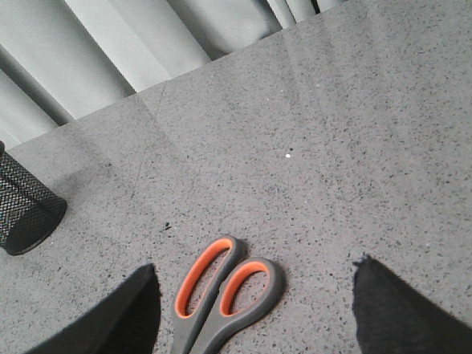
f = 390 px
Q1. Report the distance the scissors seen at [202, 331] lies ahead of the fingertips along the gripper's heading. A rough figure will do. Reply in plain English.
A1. Moving straight along its axis, the tool tip reaches the level of the scissors seen at [202, 331] after 11 cm.

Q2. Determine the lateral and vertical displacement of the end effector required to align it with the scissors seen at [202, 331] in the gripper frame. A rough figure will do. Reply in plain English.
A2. The alignment correction needed for the scissors seen at [202, 331] in the gripper's frame is 4 cm left and 11 cm down.

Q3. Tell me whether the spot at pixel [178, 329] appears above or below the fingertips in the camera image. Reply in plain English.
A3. In the camera image, the spot at pixel [178, 329] is below the fingertips.

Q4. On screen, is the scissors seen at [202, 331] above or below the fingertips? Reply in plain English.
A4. In the photo, the scissors seen at [202, 331] is below the fingertips.

